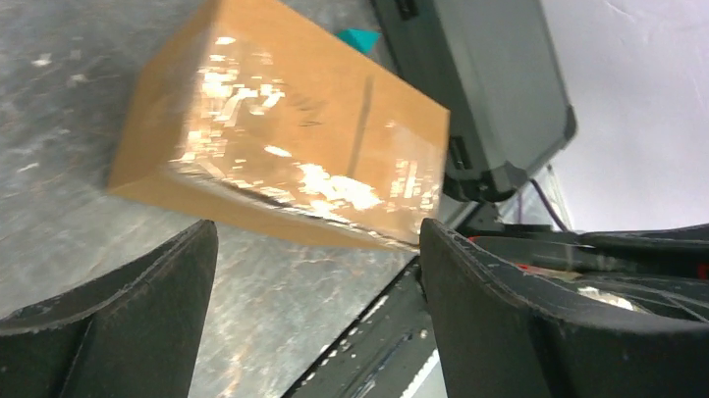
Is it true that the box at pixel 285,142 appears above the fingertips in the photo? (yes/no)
Yes.
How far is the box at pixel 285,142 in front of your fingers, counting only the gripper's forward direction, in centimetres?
About 8.5 centimetres along the axis.
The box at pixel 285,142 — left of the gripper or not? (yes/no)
Yes
